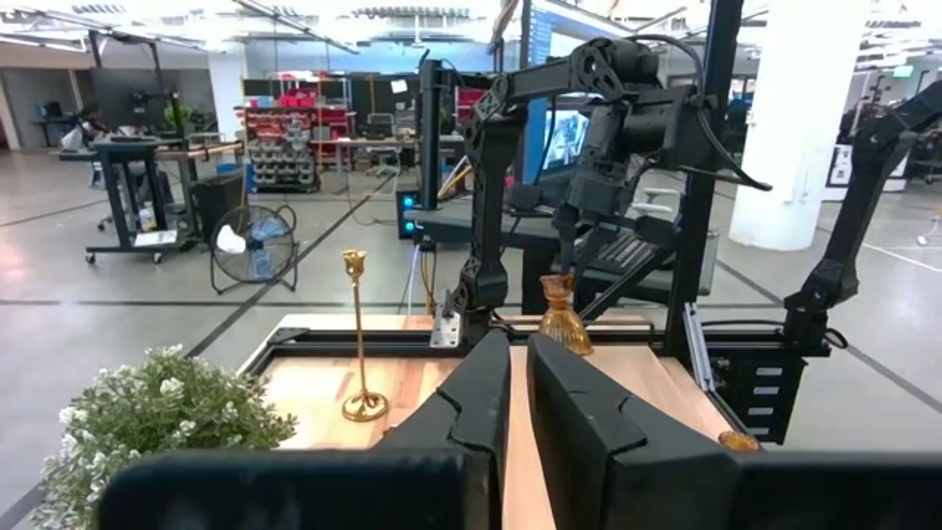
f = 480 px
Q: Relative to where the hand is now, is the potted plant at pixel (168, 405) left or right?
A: Looks like left.
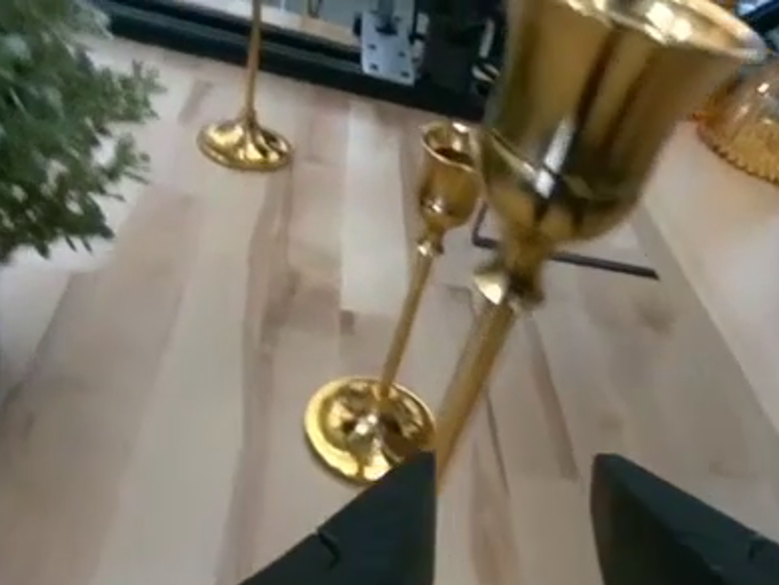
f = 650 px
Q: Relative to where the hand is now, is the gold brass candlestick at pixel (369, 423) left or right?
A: Looks like left.
